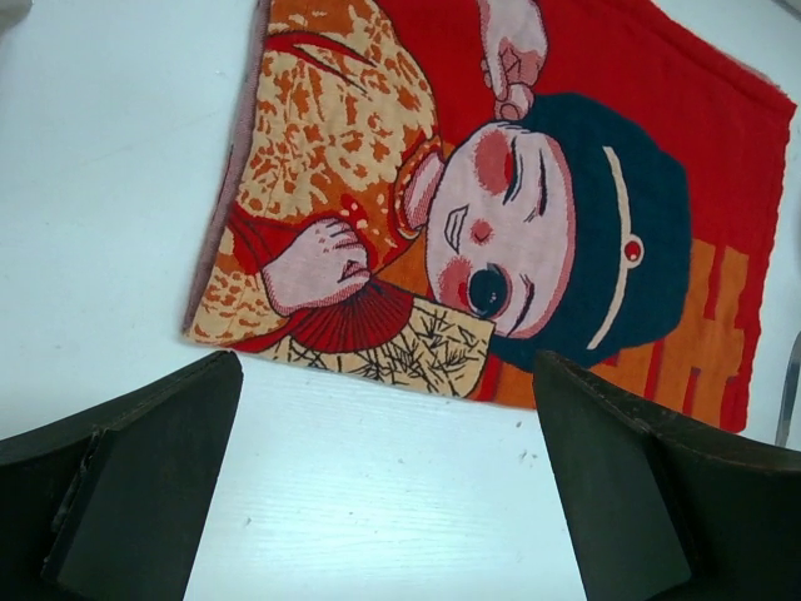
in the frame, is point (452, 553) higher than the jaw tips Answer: no
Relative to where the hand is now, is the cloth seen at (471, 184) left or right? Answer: right
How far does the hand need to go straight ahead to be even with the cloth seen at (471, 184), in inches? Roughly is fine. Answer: 9
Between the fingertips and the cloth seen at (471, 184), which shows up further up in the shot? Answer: the cloth seen at (471, 184)
